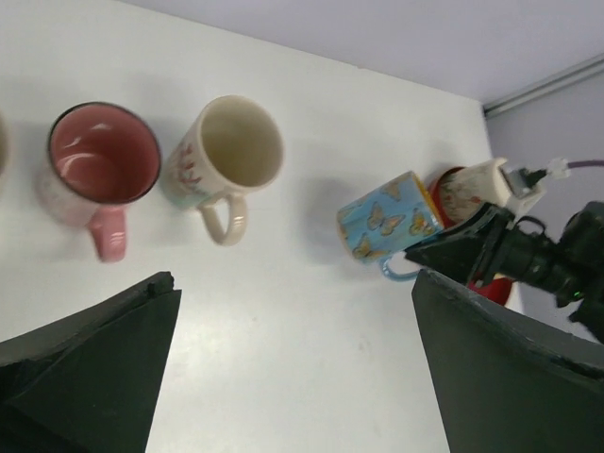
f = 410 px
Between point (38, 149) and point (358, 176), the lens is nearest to point (38, 149).
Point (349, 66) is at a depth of 72.8 centimetres.
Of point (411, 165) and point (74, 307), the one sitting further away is point (411, 165).
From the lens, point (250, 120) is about 41.8 centimetres away.
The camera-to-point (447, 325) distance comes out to 11.7 centimetres.
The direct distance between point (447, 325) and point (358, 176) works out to 57.4 centimetres.
